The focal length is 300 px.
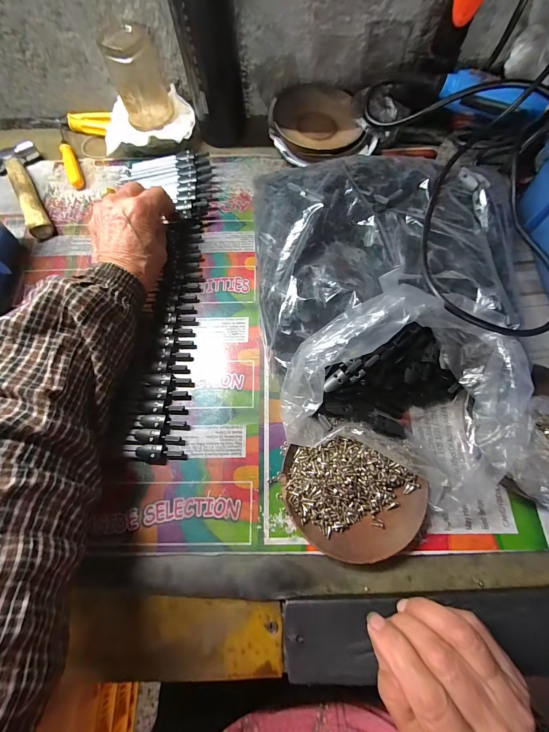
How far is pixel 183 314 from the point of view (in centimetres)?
31.4

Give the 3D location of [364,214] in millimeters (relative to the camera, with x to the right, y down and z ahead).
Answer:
(81, -137, 270)

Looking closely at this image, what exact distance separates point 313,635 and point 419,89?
58.9 centimetres

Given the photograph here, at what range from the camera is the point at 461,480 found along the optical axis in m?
0.259

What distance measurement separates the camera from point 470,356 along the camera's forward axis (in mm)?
260

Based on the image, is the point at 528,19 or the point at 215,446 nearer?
the point at 215,446

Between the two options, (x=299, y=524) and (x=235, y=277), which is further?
(x=235, y=277)

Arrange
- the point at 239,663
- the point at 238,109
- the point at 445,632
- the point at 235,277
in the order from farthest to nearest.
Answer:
the point at 238,109, the point at 235,277, the point at 239,663, the point at 445,632

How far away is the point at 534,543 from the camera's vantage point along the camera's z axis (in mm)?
242

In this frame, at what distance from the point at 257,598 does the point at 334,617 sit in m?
0.059

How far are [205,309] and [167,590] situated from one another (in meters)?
0.253

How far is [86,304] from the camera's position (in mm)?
228

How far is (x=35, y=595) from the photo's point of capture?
0.153 meters

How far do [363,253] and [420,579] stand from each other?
0.906 ft

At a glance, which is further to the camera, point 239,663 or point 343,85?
point 343,85

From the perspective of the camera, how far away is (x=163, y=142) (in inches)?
15.13

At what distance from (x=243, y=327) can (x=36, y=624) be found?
0.250m

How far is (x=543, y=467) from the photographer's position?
9.18 inches

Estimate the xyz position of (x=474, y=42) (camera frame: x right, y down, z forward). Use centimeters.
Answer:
(25.0, -40.3, 37.0)

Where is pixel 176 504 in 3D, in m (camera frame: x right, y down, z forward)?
(-0.085, 0.119, 0.255)

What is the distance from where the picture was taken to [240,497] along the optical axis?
257mm

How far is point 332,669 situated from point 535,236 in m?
0.449

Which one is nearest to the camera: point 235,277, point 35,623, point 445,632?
point 35,623
